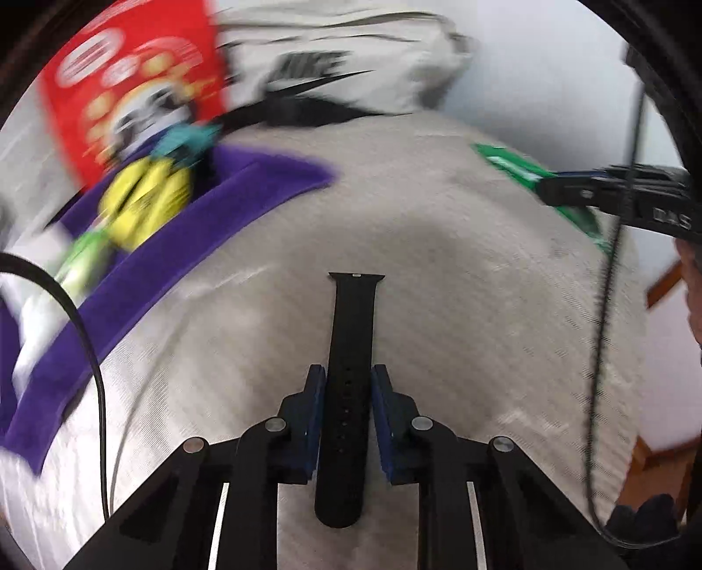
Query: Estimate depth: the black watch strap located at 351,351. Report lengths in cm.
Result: 12.8 centimetres
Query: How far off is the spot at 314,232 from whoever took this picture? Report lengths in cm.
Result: 17.0 centimetres
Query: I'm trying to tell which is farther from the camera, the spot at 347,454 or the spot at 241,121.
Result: The spot at 241,121
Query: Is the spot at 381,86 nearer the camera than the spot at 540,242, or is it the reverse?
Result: The spot at 540,242
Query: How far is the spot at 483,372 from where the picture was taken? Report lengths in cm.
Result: 12.4 centimetres
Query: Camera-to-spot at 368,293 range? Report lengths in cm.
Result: 14.4 centimetres
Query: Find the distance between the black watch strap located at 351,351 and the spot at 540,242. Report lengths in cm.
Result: 17.5 centimetres
